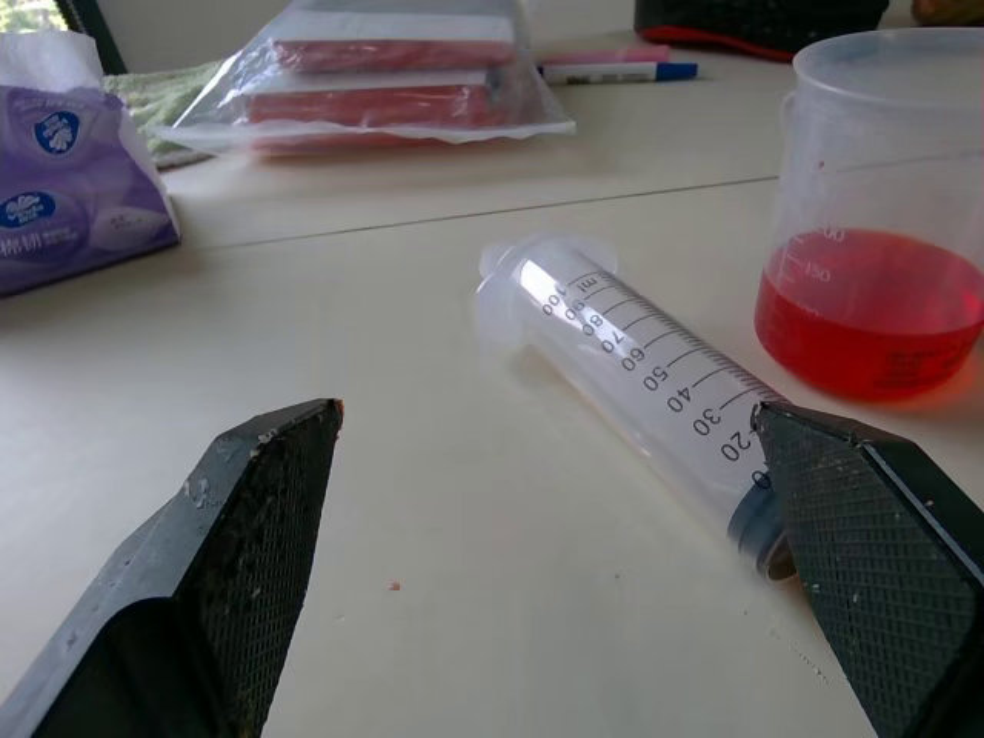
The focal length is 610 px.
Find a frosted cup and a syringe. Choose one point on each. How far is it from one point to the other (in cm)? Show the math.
Frosted cup: pixel (869, 311), depth ≈ 17.4 cm
Syringe: pixel (678, 398), depth ≈ 15.5 cm
Offset in the image plane ≈ 6.6 cm
Depth offset = 17.4 − 15.5 = 1.9 cm
Distance = √(offset in the image plane² + depth offset²) = √(6.6² + 1.9²) = 6.9 cm
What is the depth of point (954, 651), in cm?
5.8
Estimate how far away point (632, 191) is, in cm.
32.3
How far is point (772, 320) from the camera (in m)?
0.204
